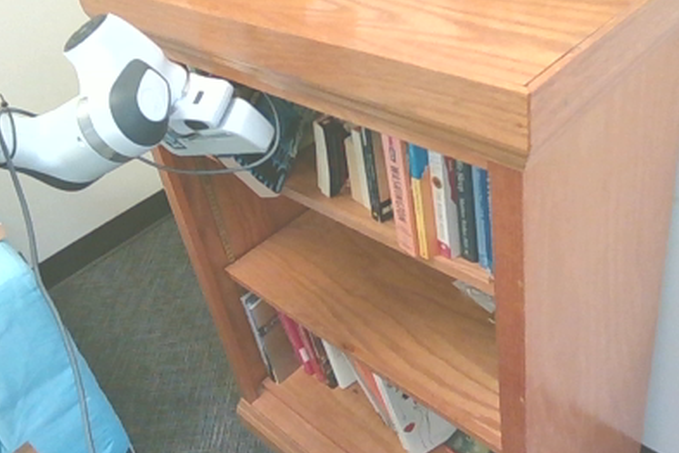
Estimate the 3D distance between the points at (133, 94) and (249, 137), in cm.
16.7
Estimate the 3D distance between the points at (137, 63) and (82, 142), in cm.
10.9
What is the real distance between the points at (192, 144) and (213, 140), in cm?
5.1
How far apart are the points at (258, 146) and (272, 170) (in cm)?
13.1
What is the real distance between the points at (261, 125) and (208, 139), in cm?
8.6
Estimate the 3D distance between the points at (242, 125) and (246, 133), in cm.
1.2
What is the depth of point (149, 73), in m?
0.784
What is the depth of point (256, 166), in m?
0.975
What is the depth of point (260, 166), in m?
0.982
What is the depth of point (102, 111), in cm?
74.1
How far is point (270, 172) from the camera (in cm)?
100.4
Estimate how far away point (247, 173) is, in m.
1.010
